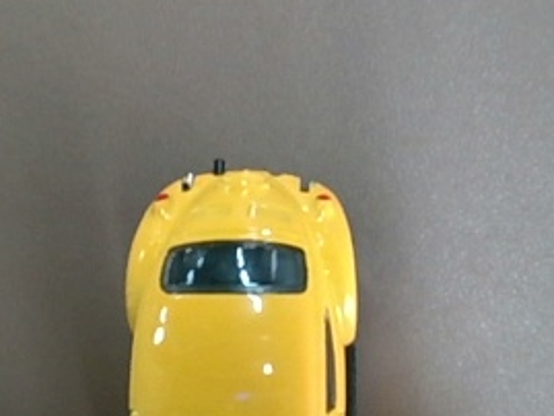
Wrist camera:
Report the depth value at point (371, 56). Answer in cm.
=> 17.5 centimeters
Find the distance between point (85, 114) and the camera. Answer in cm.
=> 17.8 centimeters
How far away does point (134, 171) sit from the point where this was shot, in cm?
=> 17.6 centimeters
